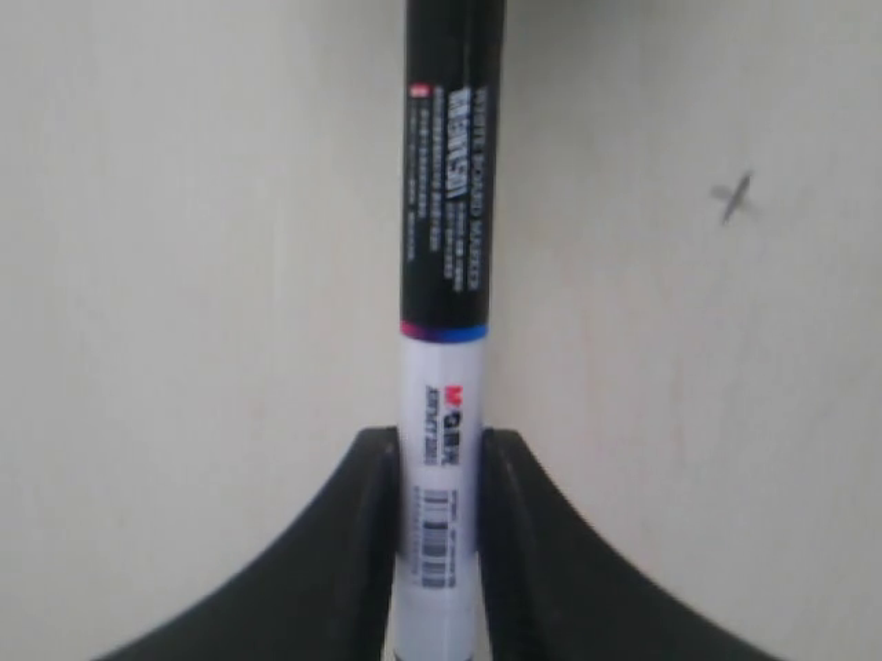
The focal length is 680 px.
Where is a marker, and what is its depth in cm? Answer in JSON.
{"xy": [455, 35], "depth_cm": 8.9}
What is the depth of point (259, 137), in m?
0.151
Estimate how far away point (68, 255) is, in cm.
19.0
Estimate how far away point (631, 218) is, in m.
0.125
